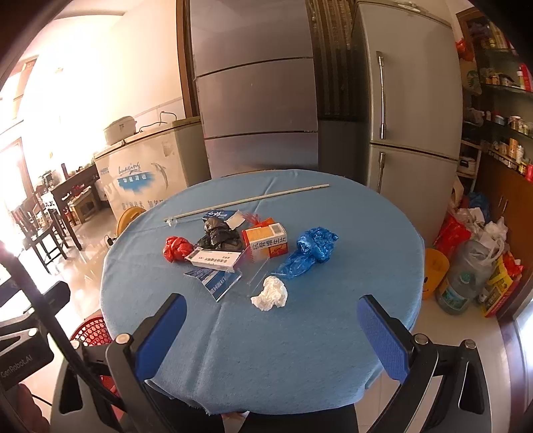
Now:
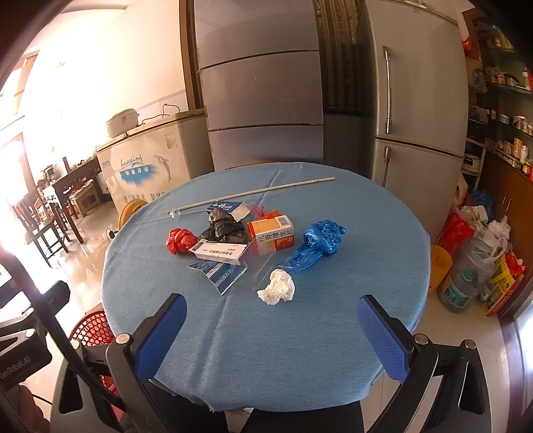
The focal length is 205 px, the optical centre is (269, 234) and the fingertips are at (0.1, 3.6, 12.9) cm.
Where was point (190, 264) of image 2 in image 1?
[186, 272]
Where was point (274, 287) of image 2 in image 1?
[267, 294]
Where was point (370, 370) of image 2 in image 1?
[362, 374]
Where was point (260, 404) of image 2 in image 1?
[254, 407]
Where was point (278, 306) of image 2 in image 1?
[271, 312]
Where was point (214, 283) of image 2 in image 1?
[209, 290]
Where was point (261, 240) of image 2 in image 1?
[255, 247]
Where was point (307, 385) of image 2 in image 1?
[300, 389]
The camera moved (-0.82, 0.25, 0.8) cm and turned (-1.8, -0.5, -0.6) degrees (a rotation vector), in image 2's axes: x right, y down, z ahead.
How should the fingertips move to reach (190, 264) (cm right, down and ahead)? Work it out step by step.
In image 1: (186, 272)
Lens distortion: small
Corrected for the turn = (186, 272) rotated by (1.8, 0.5, 0.6) degrees = (188, 264)
Parallax in x = 188 - 190 = -2 px, too small to triangulate
Estimated depth ~ 35.3 cm
Right of the camera ~ -14.5 cm
Down from the camera ~ 5.6 cm
From the fingertips = (right, down, depth) - fingertips = (-14.5, 5.6, 35.3) - (0.1, 3.6, 12.9) = (-14.6, 2.0, 22.4) cm
Would closing now pinch that exact spot? no
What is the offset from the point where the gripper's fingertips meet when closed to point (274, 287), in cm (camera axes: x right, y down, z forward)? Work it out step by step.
In image 1: (267, 294)
Lens distortion: small
Corrected for the turn = (267, 294) rotated by (1.8, 0.5, 0.6) degrees = (268, 287)
Parallax in x = 268 - 274 = -6 px, too small to triangulate
Estimated depth ~ 29.7 cm
Right of the camera ~ 0.7 cm
Down from the camera ~ 7.9 cm
From the fingertips = (right, down, depth) - fingertips = (0.7, 7.9, 29.7) - (0.1, 3.6, 12.9) = (0.6, 4.3, 16.8) cm
Would closing now pinch that exact spot? no
